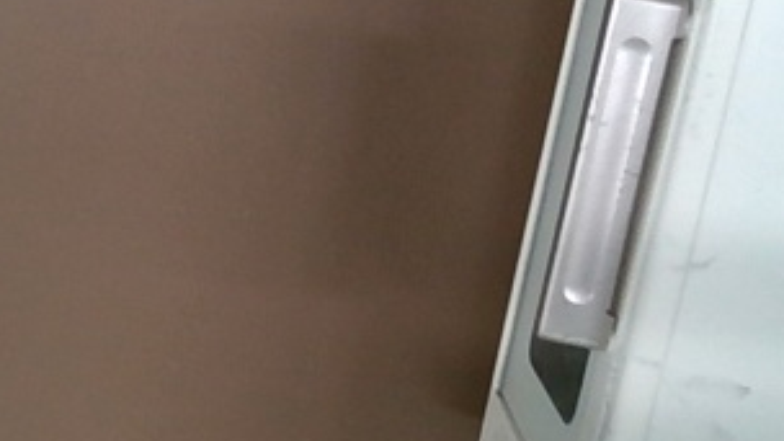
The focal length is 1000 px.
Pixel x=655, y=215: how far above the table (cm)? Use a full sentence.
Relative to the table, the height of pixel x=655, y=215 is 20.5cm.
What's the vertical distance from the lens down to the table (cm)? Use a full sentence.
The lens's height over the table is 54.5cm.
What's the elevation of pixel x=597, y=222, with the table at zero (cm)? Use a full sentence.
Measured up from the table, pixel x=597, y=222 is at 19.3cm.
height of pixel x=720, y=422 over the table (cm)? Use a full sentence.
Measured up from the table, pixel x=720, y=422 is at 21.0cm.
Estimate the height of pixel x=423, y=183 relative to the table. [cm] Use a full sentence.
Pixel x=423, y=183 is 0.0cm above the table.
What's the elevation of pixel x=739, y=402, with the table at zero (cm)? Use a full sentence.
Measured up from the table, pixel x=739, y=402 is at 21.0cm.
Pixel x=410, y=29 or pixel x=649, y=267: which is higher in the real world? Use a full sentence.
Of pixel x=410, y=29 and pixel x=649, y=267, pixel x=649, y=267 is higher.
